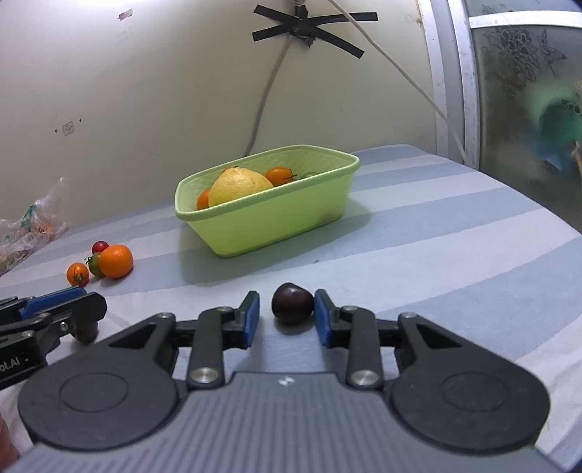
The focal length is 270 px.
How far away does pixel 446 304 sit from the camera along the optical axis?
0.140 metres

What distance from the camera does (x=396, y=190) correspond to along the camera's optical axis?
283 millimetres

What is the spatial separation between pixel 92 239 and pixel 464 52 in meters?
0.737

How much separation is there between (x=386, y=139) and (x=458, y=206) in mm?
299

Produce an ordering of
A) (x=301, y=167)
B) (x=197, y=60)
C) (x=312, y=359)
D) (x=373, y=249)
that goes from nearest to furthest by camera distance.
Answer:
(x=312, y=359), (x=373, y=249), (x=301, y=167), (x=197, y=60)

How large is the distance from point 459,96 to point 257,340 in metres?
0.537

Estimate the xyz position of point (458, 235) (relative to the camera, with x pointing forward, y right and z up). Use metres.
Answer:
(0.191, 0.142, 0.000)

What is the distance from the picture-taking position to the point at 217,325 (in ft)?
0.286

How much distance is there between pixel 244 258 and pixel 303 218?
6.1 centimetres

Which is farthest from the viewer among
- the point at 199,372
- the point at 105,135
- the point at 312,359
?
the point at 105,135

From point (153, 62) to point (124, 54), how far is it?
0.070 m

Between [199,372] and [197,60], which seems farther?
[197,60]

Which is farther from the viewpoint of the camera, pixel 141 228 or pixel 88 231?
pixel 88 231

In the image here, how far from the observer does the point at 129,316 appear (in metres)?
0.191

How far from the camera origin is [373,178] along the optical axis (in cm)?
33.4

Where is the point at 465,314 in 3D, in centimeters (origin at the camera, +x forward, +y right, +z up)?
(12.9, 10.6, -4.6)

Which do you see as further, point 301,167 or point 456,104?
point 456,104

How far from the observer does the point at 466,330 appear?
0.395 feet

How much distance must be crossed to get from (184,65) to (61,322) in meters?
0.449

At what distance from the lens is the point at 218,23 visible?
35.8 cm

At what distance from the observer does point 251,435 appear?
39 mm

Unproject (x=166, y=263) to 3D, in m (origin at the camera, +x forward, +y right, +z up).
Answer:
(0.252, -0.116, -0.028)

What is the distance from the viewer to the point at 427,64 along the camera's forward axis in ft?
1.334
